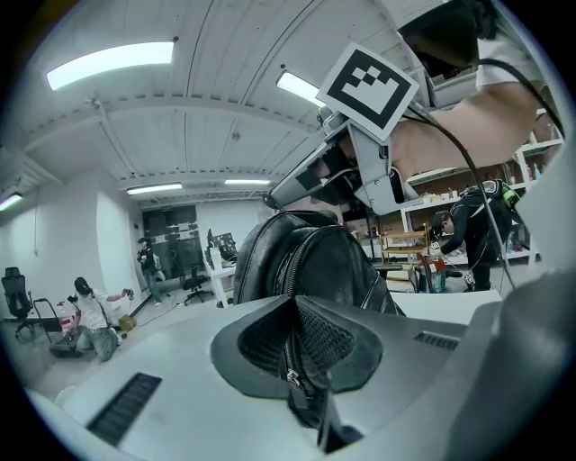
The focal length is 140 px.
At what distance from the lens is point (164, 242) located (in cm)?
319.7

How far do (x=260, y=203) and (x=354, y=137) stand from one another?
5032 millimetres

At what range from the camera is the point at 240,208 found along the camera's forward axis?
4.489 meters

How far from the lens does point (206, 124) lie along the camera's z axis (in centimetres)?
155.7

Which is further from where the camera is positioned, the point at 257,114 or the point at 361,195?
the point at 257,114

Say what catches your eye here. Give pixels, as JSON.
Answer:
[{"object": "small silver slider", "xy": [291, 371]}, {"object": "black bag", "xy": [335, 260]}, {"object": "zipper", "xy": [286, 264]}]

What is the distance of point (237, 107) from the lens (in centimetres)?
135.7

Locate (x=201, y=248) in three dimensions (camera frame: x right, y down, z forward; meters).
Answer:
(-2.822, 0.599, 3.796)

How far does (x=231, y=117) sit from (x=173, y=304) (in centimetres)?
367.2

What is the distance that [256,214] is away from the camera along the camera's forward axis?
473.8 centimetres

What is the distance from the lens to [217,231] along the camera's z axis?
399.8 cm

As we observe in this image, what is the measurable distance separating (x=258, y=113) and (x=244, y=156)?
50.92 inches

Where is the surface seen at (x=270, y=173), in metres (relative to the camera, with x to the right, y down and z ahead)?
(-0.614, -1.677, 3.831)

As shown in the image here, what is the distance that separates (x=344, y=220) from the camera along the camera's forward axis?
2.841m

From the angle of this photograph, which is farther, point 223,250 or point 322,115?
point 223,250

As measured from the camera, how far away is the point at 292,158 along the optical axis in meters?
3.250

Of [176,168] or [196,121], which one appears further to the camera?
[176,168]

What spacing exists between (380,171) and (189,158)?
3.250 metres
